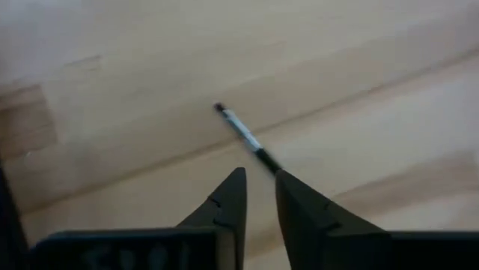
- fingertip-to-silver-and-black brush at (242,133) lateral offset: 0.010 metres left
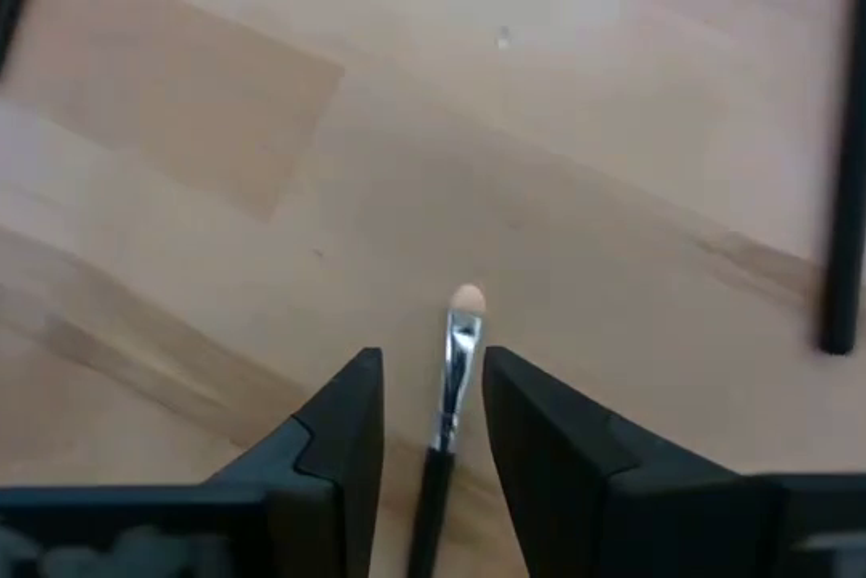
- fingertip-to-silver-ferruled brush at (448,386) lateral offset: 0.002 metres right
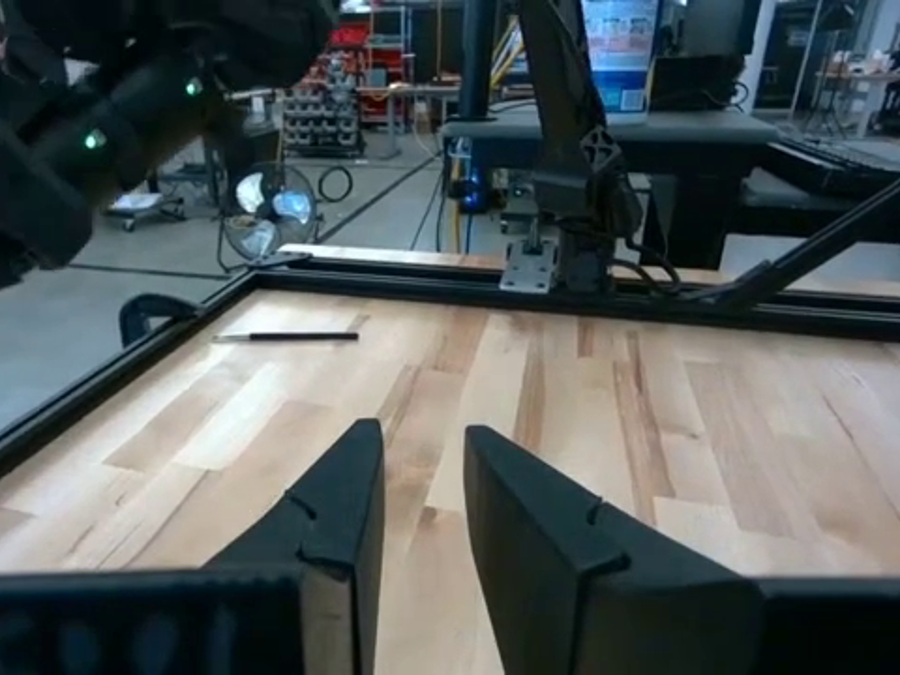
- fingertip-to-black frame rail at (62,402) lateral offset: 0.243 metres left
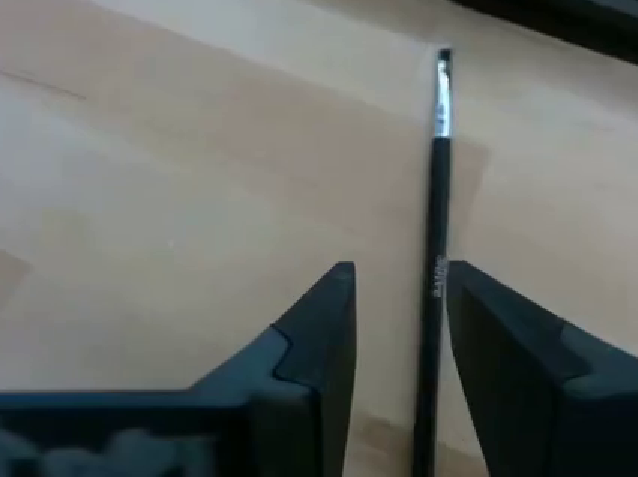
- fingertip-to-thin dark makeup brush at (434,194) lateral offset: 0.011 metres right
